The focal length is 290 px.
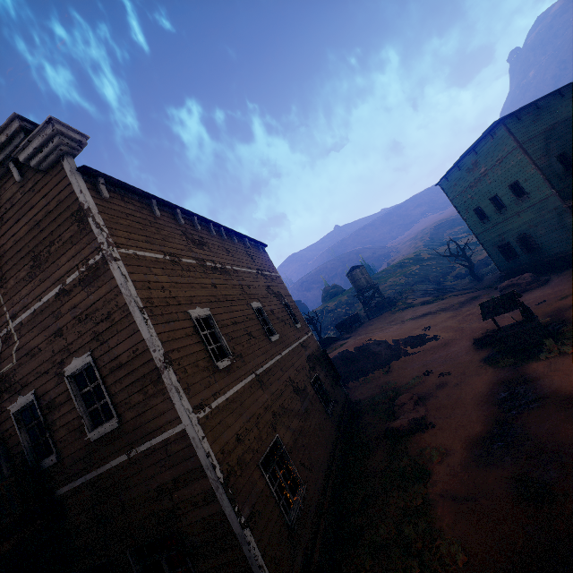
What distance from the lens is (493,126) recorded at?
2016cm

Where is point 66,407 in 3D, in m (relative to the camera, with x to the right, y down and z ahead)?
(-4.95, 2.73, 6.45)

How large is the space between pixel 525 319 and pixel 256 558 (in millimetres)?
14276

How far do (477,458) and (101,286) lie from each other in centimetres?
1067

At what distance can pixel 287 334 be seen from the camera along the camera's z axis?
13188 millimetres

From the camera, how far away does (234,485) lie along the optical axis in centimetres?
564

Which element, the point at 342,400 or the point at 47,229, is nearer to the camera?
the point at 47,229

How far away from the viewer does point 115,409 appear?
6059 millimetres

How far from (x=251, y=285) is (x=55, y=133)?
782 cm

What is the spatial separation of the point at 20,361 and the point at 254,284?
26.4 feet

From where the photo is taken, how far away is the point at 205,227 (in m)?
11.5

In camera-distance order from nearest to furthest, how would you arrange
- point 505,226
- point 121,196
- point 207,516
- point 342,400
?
point 207,516
point 121,196
point 342,400
point 505,226

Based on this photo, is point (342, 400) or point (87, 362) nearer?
point (87, 362)

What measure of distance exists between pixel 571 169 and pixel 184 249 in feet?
82.7

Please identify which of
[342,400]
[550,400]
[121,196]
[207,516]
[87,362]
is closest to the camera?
[207,516]

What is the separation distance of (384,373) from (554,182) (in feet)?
55.8

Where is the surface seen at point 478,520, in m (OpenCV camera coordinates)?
(4.23, 5.16, 6.31)

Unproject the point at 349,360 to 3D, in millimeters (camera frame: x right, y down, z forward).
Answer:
(4964, 5809, 22531)

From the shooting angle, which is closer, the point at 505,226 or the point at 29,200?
the point at 29,200

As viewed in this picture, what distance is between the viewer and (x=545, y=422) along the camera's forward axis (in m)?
7.95

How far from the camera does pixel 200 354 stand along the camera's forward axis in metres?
6.94

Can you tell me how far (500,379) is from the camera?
11.2m

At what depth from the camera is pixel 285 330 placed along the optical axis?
13.1 meters
